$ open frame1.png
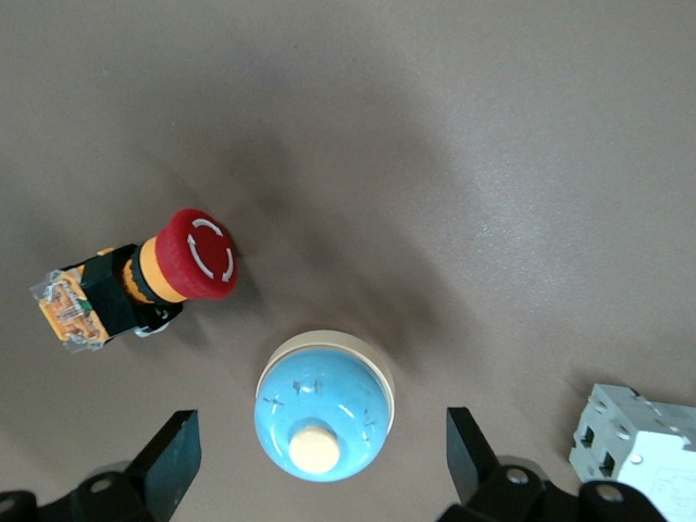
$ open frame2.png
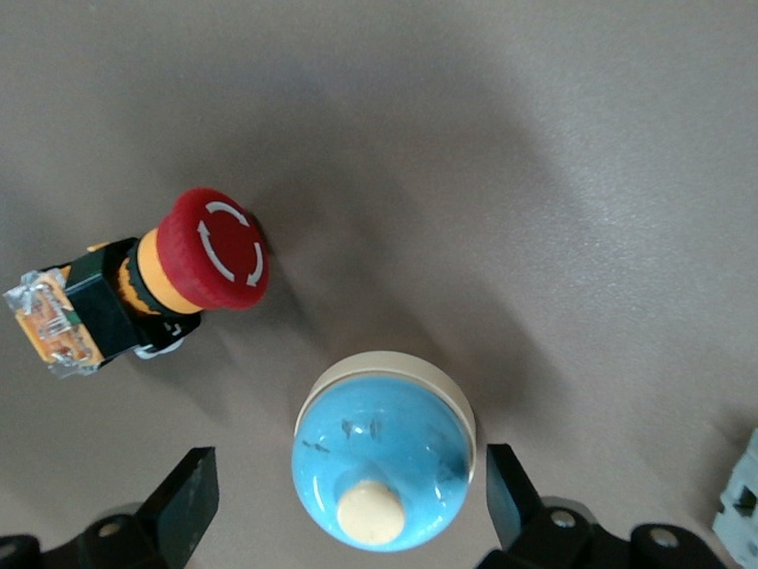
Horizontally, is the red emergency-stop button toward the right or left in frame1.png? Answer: left
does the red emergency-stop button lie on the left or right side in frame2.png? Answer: left
